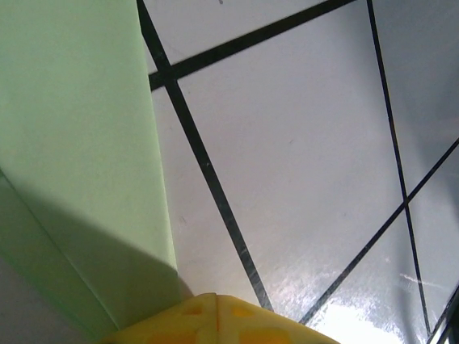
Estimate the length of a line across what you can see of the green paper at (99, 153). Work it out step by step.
Real size ≈ 3.3 cm
Endpoints: (1, 169), (157, 145)
Size in the image = √((157 − 1)² + (169 − 145)²) = 158 px
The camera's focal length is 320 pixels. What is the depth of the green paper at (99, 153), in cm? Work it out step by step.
Depth = focal length × real size / size in the image = 320 × 3.3 / 158 = 6.7 cm
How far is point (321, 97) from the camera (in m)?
0.116
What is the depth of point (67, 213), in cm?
6.7
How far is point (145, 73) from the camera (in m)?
0.076
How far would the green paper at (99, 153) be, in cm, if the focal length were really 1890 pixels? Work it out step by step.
Depth = focal length × real size / size in the image = 1890 × 3.3 / 158 = 39.5 cm
